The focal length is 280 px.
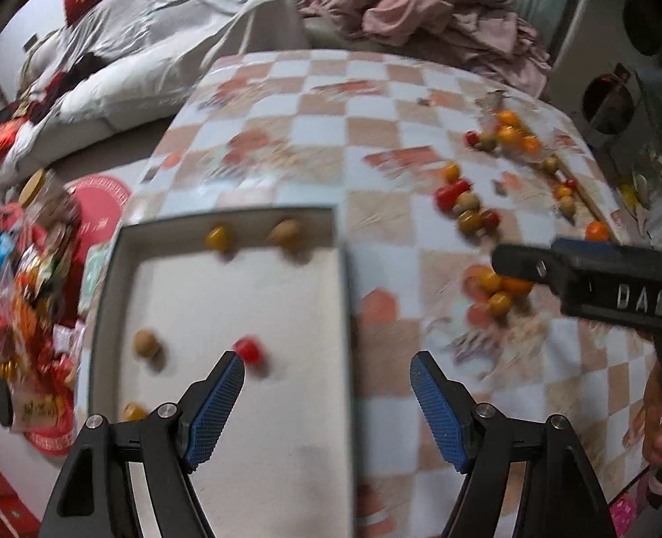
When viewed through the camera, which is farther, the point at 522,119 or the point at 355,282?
the point at 522,119

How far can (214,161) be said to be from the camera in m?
0.282

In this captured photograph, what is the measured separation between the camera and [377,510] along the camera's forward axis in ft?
0.483

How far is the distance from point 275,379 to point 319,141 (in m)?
0.253

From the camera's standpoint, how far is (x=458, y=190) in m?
0.253

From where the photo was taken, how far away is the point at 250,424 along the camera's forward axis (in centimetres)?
17.0

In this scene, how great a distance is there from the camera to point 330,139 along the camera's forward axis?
0.295 meters

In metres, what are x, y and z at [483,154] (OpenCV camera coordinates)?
(0.198, -0.151, 0.298)

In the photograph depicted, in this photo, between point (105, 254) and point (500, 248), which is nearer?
point (500, 248)

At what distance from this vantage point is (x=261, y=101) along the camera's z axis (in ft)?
1.095

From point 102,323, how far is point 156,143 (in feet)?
4.345

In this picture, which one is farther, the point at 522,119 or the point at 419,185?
the point at 522,119

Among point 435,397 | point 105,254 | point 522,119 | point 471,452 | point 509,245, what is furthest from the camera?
point 105,254

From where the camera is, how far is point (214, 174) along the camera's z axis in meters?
0.274

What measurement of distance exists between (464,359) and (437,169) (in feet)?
0.670

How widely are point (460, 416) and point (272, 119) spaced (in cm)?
36.0

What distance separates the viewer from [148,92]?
78.0 centimetres

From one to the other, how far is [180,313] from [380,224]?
7.62 inches

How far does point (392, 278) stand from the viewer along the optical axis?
0.226m

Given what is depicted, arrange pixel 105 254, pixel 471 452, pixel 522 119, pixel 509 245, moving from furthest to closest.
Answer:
pixel 105 254 → pixel 522 119 → pixel 509 245 → pixel 471 452

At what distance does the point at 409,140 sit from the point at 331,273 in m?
0.200

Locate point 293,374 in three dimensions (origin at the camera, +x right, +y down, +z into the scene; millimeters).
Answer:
(-27, 76, 188)

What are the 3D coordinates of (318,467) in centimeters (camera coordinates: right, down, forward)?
(-0.9, 14.0, 15.8)
